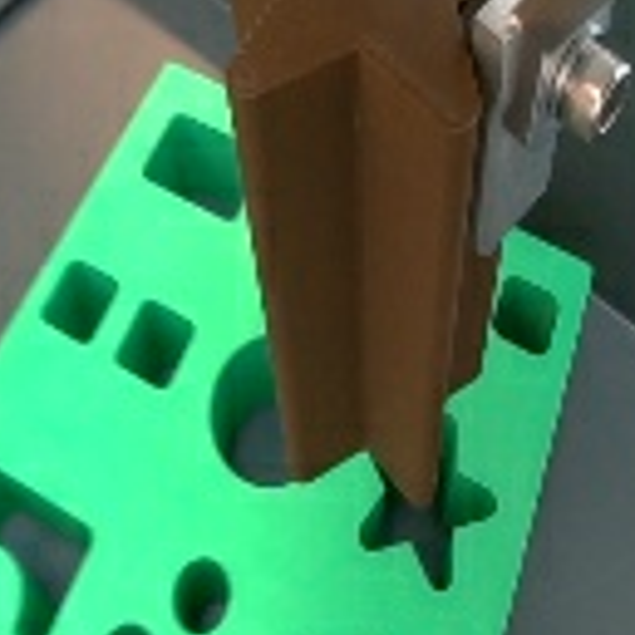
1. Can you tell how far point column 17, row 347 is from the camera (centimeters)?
34.3 cm
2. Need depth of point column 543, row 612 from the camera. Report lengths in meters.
0.342 m
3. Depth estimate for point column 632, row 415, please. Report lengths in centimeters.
37.6 cm
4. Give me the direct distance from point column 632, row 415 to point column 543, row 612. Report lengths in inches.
3.6 in
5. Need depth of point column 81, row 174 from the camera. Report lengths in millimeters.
439 mm
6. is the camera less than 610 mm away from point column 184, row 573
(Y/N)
Y
